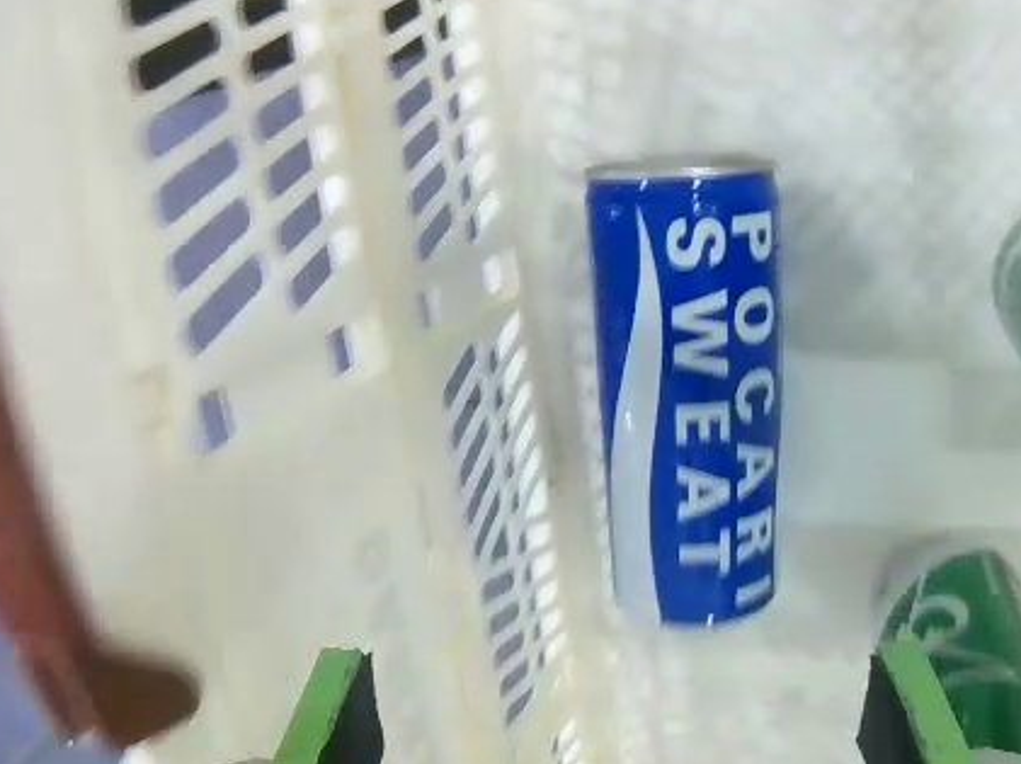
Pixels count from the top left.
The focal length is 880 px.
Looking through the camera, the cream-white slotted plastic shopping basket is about sixteen centimetres away.
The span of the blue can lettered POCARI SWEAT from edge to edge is four centimetres.
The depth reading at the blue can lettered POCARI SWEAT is twenty-one centimetres.
